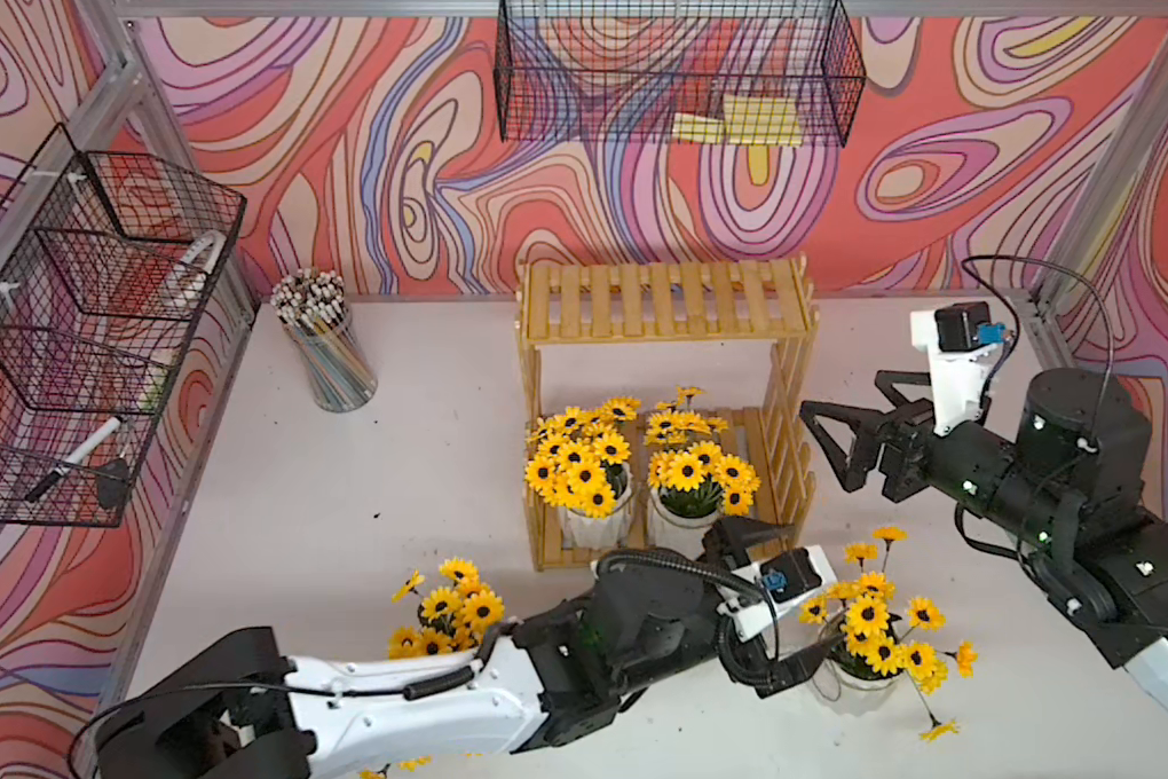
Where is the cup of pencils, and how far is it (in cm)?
(324, 306), 96.4 cm
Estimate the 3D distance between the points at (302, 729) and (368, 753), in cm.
4.8
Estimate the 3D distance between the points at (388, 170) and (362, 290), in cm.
21.7
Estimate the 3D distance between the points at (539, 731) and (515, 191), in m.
0.757
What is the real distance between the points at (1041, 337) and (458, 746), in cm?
103.7
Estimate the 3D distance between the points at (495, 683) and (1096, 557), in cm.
38.6
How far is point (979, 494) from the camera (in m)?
0.586
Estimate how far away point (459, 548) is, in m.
0.969
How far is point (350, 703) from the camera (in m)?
0.473
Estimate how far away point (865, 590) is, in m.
0.767
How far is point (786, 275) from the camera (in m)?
0.863
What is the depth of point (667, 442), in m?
0.864
